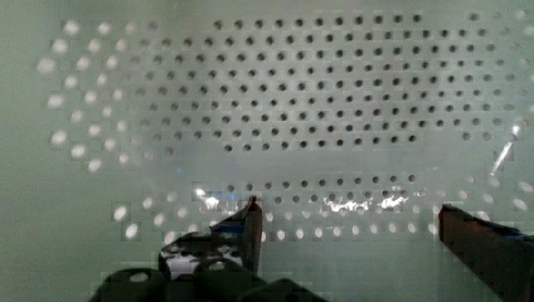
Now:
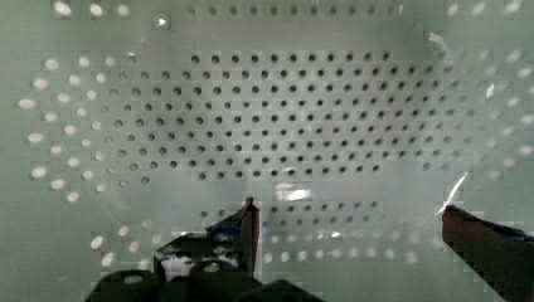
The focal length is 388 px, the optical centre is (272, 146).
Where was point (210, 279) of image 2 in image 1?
on the gripper
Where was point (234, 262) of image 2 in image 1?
on the gripper
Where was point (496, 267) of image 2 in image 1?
on the gripper
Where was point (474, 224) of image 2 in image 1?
on the gripper
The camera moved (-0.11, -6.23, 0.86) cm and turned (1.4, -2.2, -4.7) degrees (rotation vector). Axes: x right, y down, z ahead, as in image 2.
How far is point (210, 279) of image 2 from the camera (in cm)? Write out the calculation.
Same point in image 1: it moves with the camera, so can't triangulate
Estimated depth ≈ 9.7 cm
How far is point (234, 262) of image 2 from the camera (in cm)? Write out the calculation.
Same point in image 1: it moves with the camera, so can't triangulate
Estimated depth ≈ 10.9 cm
